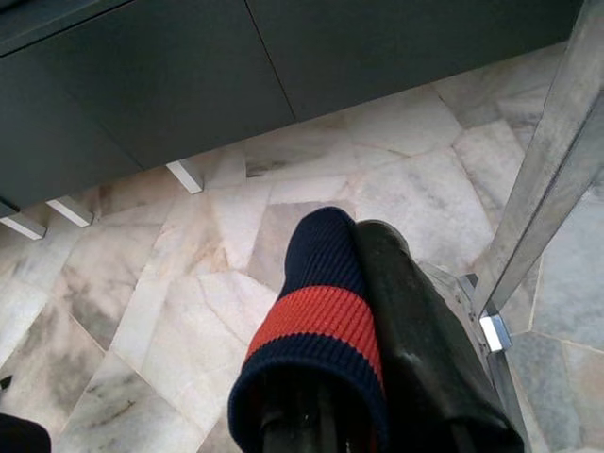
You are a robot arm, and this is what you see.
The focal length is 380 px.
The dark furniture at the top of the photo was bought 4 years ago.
Depth to the marble floor at 170,282, please. I need it in millimetres. Tell me briefly.
Answer:
I'd estimate 960 millimeters.
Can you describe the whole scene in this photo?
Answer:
The camera looks down past two covered gripper fingers toward a floor of irregular stone pieces. A dark piece of furniture on short pale legs stands across the top, and an upright metal frame is on the right.
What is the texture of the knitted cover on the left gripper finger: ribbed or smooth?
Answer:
Ribbed
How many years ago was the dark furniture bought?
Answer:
It was bought 4 years ago.
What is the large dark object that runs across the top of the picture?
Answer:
It is a dark piece of furniture that looks like a low cabinet.
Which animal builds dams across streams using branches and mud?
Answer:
The beaver builds dams from branches and mud.
What distance is the spot at pixel 176,226 from the camera at in millimetres? Tell me briefly.
Answer:
The camera is 1058 millimeters from the spot at pixel 176,226.
